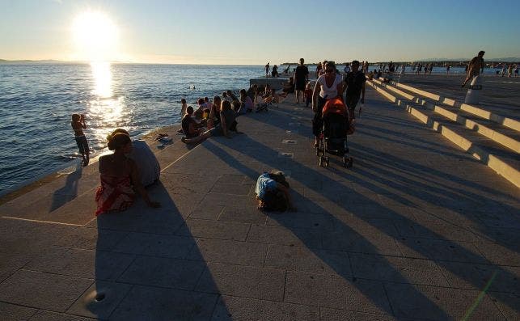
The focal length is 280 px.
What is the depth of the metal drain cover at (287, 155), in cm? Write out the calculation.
Edges: (278, 154), (293, 155)
True size ≈ 37.2 cm
Size in pixels = √((293 − 278)² + (155 − 154)²) = 15 px
Distance = focal length × true size / size in pixels = 280 × 37.2 / 15 = 694.4 cm
